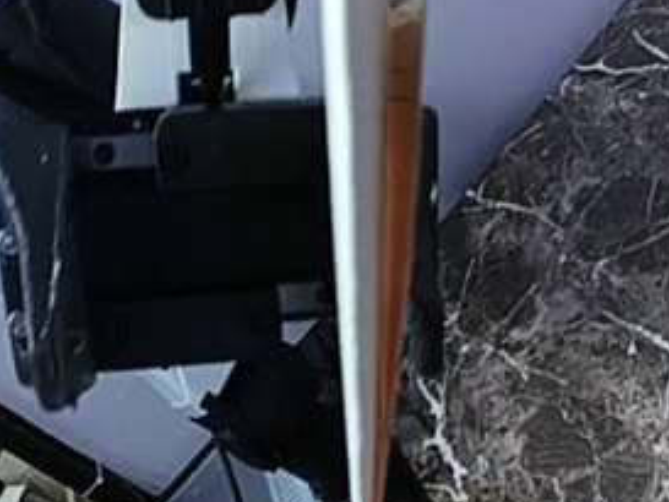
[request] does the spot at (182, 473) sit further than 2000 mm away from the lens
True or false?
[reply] False
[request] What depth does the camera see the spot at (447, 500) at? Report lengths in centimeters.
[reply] It's about 57.2 cm away.
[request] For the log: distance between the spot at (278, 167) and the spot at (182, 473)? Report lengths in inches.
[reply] The distance is about 28.7 in.
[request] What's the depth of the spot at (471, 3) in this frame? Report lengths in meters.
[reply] Looks like 0.784 m.
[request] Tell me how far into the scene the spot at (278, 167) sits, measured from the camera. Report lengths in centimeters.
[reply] Close to 21.8 cm.
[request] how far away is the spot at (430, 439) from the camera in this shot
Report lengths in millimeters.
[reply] 623 mm from the camera.
